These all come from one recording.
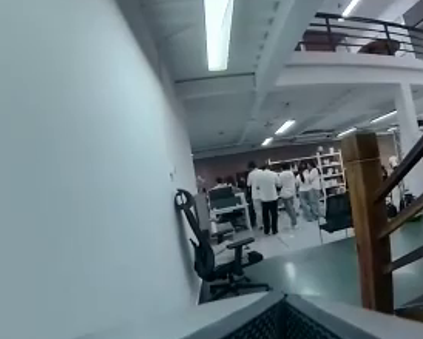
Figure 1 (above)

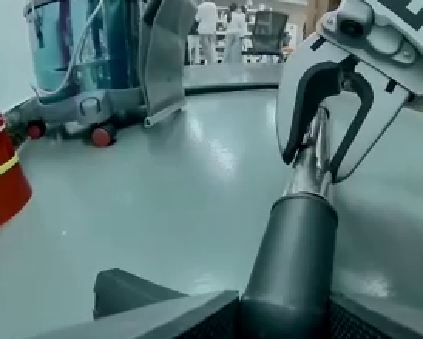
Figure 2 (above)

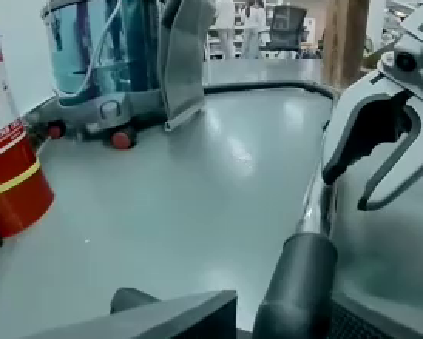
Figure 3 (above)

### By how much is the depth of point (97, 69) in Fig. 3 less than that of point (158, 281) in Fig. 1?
0.75 m

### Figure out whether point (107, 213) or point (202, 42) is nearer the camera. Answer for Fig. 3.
point (107, 213)

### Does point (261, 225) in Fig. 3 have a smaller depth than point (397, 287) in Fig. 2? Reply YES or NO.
NO

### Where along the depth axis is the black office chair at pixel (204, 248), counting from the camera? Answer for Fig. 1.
1.98 m

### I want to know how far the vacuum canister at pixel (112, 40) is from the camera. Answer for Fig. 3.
0.50 m

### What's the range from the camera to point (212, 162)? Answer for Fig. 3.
0.43 m

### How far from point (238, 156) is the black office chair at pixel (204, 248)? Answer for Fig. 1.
3.86 m

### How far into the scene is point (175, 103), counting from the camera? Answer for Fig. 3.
0.52 m

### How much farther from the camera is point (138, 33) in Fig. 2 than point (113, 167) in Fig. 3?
0.09 m

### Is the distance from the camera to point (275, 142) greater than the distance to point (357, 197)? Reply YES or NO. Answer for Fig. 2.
YES

